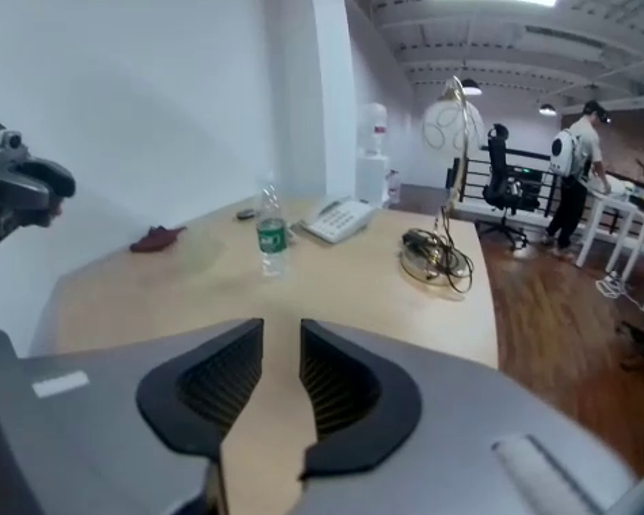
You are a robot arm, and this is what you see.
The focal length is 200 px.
Of the surface at 372,99 and the surface at 320,147, the one with the larger depth is the surface at 372,99.
Of the surface at 281,163 and the surface at 331,369, the one with the larger depth is the surface at 281,163.
Of the surface at 369,113 and the surface at 212,235, the one with the larger depth is the surface at 369,113.
Measured from the camera, the surface at 426,209 is 3056 millimetres away.
The distance separating the surface at 320,147 and the surface at 369,113 is roughly 817 millimetres.
